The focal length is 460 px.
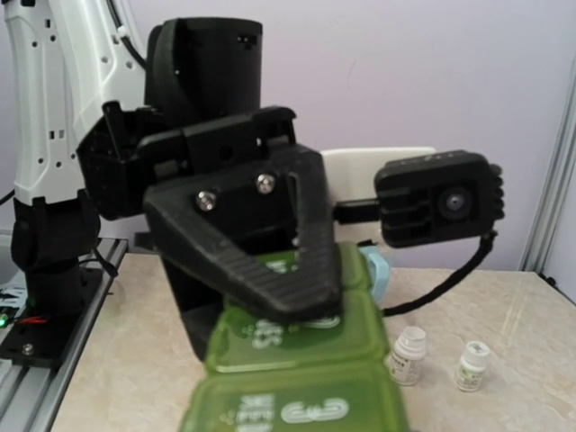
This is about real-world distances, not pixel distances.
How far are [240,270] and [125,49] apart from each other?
0.805 feet

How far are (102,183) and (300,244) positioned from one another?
0.662ft

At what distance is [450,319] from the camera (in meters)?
0.595

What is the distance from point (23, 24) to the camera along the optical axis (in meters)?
0.359

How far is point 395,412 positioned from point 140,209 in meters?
0.235

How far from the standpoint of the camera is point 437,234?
189 mm

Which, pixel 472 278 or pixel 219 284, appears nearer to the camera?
pixel 219 284

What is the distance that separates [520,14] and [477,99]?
0.522 feet

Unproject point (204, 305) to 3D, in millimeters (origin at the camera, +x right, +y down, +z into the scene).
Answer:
(-30, 34, 173)

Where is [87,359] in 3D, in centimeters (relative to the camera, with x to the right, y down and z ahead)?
(-20.1, 14.7, 43.8)

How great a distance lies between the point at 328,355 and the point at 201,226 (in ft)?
0.206

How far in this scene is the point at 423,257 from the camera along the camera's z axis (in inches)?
31.27

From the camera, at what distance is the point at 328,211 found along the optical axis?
0.138m

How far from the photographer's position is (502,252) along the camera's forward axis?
0.819m

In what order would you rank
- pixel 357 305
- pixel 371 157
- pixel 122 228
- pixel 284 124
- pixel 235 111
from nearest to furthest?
pixel 357 305 < pixel 284 124 < pixel 371 157 < pixel 235 111 < pixel 122 228

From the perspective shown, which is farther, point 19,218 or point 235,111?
point 19,218

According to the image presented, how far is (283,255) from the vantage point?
141 mm

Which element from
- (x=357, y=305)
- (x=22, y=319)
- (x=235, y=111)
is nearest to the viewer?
(x=357, y=305)

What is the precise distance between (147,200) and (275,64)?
0.545m

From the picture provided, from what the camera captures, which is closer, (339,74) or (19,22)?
(19,22)

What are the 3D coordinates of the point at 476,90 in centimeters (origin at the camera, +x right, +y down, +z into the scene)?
(31.4, -20.5, 70.0)

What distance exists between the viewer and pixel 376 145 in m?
0.713

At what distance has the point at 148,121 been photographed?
262 mm
